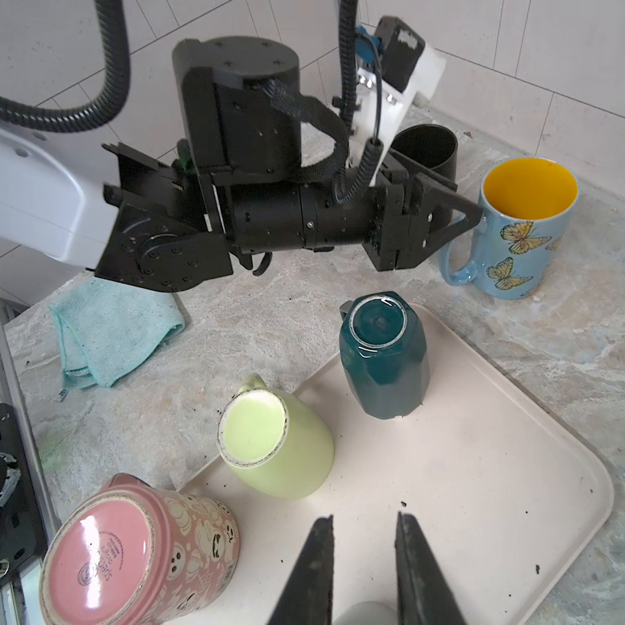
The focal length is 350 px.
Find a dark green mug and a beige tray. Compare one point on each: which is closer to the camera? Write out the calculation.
Dark green mug: pixel (383, 341), depth: about 27.3 cm
Beige tray: pixel (504, 489), depth: about 31.3 cm
Comparison: 27.3 < 31.3
Answer: dark green mug
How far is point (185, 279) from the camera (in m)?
0.242
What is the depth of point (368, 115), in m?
0.236
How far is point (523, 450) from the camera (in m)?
0.325
